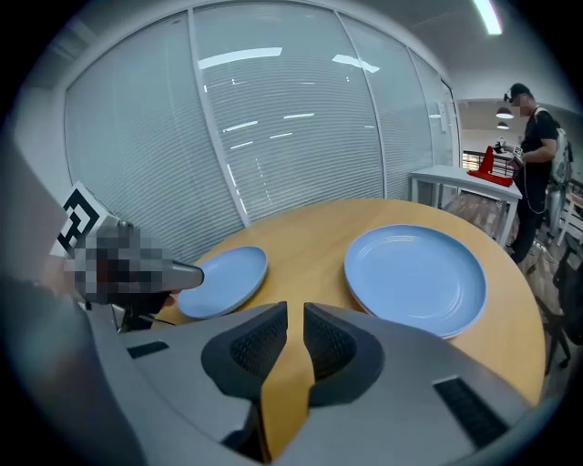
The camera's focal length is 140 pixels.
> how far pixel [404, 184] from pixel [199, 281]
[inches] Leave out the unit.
64.9
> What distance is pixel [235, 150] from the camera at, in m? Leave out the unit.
0.622
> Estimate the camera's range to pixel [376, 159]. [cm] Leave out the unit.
90.9
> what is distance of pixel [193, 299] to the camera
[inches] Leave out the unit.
11.4
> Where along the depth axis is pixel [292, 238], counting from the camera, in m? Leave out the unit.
0.473
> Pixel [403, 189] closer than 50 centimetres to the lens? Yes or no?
no
